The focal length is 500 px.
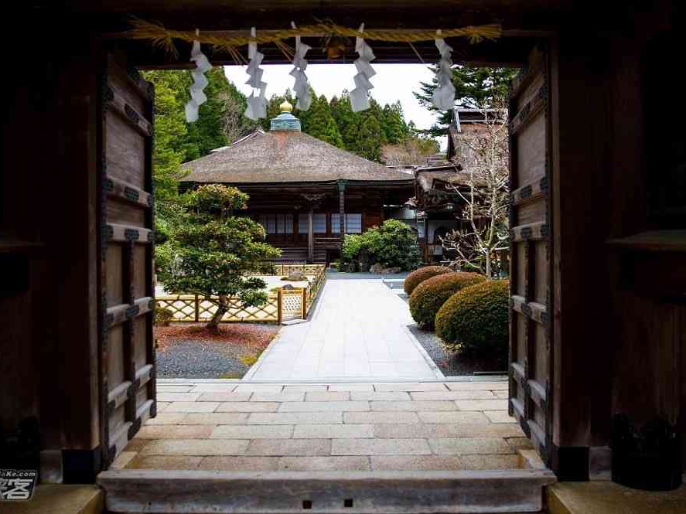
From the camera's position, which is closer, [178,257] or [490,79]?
[178,257]

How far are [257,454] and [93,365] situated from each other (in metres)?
1.26

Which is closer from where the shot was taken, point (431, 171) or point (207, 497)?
point (207, 497)

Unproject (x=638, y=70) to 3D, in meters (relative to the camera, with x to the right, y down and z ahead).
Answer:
(1.74, -1.10, 3.01)

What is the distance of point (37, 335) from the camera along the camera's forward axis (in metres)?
3.02

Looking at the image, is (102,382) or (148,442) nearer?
(102,382)

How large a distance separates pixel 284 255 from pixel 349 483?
21441 millimetres

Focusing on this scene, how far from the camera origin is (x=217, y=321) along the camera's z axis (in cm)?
983

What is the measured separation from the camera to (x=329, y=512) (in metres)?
3.04

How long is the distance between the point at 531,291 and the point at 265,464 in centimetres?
223

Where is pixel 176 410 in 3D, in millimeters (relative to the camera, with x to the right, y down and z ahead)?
(-1502, 1389, 4484)

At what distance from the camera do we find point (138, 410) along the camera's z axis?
388cm

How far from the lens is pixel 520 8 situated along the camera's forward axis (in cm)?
294

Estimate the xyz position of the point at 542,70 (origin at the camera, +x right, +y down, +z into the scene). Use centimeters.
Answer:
(132, -123, 335)

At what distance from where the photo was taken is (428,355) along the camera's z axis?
7951 mm

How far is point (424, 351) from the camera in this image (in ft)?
26.6

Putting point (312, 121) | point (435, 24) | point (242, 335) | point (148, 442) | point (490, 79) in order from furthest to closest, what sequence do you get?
point (312, 121), point (490, 79), point (242, 335), point (148, 442), point (435, 24)

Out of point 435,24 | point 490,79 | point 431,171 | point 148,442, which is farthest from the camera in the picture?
point 490,79

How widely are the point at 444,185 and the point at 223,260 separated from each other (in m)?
13.3

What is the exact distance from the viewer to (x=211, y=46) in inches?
137

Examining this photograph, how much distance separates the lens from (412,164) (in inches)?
1536

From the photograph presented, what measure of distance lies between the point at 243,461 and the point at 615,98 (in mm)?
3313

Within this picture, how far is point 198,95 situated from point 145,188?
133 cm
